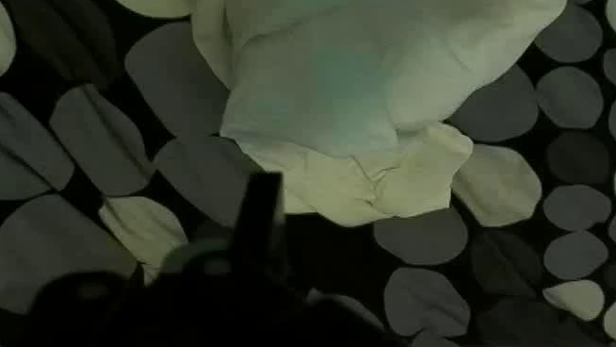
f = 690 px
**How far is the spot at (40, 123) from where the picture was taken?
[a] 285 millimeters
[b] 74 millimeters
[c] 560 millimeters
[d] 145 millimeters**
c

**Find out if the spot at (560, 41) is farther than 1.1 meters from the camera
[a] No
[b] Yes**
a

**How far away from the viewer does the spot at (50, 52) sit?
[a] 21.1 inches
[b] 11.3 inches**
a

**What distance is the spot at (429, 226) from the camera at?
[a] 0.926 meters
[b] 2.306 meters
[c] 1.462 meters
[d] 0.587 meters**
d

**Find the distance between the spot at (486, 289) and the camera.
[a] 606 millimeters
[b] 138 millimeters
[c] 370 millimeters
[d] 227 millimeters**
a

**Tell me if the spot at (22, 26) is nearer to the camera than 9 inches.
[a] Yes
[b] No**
b

